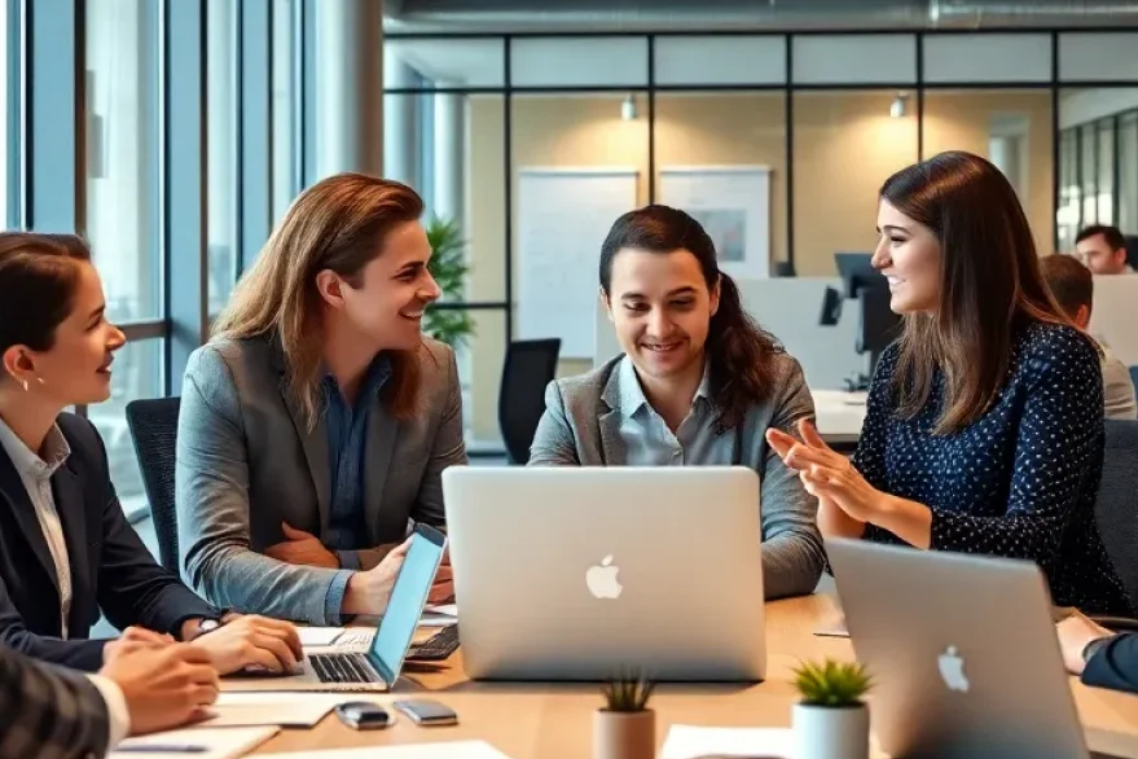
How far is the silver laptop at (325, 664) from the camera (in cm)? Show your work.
Opposite edges: (251, 691), (439, 531)
Real size: about 32.4 cm
Size in the image = sqrt((439 - 251)^2 + (691 - 531)^2) = 247 px
Focal length: about 1810 px
Depth = focal length * real size / size in the image = 1810 * 32.4 / 247 = 237.4 cm
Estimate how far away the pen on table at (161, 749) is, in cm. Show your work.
Opposite edges: (116, 747), (208, 749)
Real size: about 10.5 cm
Size in the image = sqrt((208 - 116)^2 + (749 - 747)^2) = 92 px
Depth = focal length * real size / size in the image = 1810 * 10.5 / 92 = 206.6 cm
